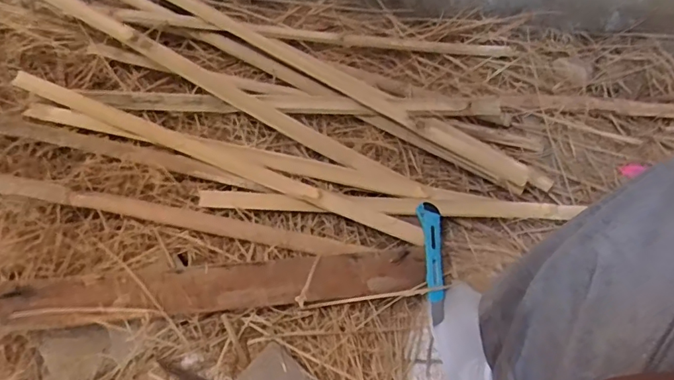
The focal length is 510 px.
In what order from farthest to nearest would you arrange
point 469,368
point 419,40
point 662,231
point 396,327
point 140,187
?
point 419,40, point 140,187, point 396,327, point 469,368, point 662,231

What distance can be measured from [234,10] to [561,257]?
761mm

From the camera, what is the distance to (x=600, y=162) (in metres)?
0.841

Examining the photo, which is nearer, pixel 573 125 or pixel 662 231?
pixel 662 231

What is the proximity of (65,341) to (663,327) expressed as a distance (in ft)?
2.259

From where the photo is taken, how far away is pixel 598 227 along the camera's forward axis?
0.423 meters

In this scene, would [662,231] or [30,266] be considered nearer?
[662,231]

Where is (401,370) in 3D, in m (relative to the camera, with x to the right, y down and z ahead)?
(0.090, 0.251, 0.704)

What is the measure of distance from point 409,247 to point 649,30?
64.2cm

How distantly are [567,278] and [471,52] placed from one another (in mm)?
612

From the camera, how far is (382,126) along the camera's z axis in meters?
0.846

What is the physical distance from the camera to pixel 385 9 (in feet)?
3.154

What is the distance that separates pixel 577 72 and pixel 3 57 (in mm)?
1002

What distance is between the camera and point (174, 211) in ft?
2.559

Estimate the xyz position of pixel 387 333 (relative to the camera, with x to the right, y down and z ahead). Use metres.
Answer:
(0.072, 0.205, 0.721)

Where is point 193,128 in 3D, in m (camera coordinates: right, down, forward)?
(-0.237, -0.101, 0.844)

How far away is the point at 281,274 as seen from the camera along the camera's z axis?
2.299 ft

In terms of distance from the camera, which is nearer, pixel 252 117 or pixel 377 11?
pixel 252 117

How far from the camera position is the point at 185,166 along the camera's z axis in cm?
80.1

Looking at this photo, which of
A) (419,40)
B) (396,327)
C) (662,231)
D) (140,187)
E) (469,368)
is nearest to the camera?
(662,231)

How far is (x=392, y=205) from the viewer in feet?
2.475

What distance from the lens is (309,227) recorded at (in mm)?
782

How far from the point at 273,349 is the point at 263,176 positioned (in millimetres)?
263
